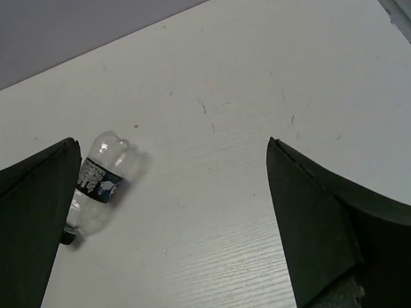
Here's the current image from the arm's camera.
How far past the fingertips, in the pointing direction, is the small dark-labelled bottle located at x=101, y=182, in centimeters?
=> about 12.5 centimeters
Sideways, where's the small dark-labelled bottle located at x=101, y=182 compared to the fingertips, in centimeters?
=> left by 10.4 centimeters
